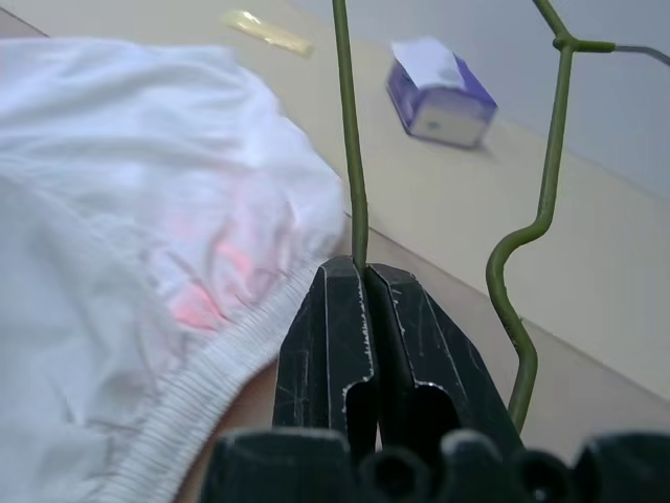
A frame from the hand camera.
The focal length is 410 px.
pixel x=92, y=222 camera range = 0.243 metres
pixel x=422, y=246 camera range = 0.344 metres
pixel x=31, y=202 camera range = 0.237 metres
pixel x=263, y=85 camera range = 0.417 metres
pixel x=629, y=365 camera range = 0.323 metres
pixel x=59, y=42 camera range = 0.312 metres
